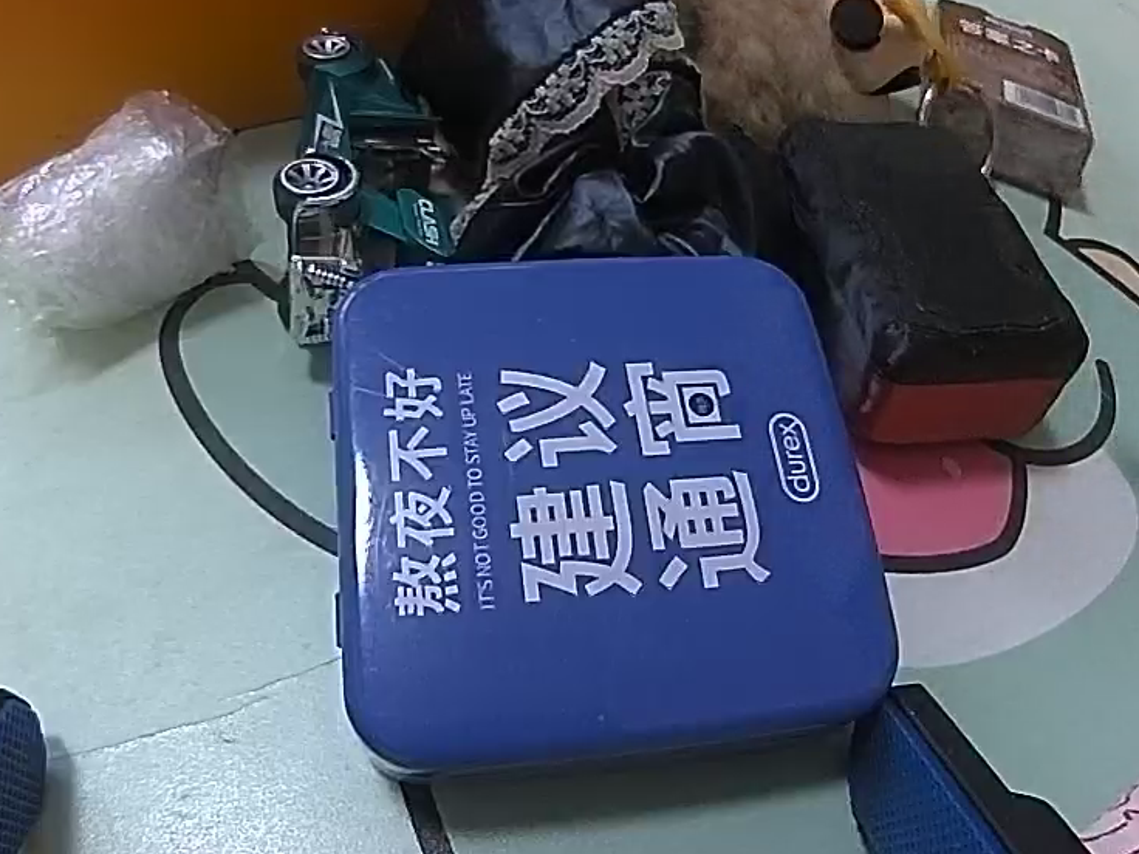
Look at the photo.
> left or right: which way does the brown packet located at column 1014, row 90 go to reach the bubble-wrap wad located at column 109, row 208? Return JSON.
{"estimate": "left"}
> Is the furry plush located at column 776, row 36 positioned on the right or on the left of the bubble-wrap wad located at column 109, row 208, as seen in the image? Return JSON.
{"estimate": "right"}
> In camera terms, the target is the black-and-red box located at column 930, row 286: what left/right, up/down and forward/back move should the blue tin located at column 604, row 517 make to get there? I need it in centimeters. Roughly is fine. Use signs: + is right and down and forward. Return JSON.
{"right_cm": 5, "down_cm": -3, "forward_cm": 2}
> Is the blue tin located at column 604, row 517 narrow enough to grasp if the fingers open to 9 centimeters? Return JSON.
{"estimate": true}
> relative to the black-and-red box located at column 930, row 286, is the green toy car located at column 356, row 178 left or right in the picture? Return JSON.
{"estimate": "left"}
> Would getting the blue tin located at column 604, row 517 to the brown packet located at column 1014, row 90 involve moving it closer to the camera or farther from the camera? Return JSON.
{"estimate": "farther"}
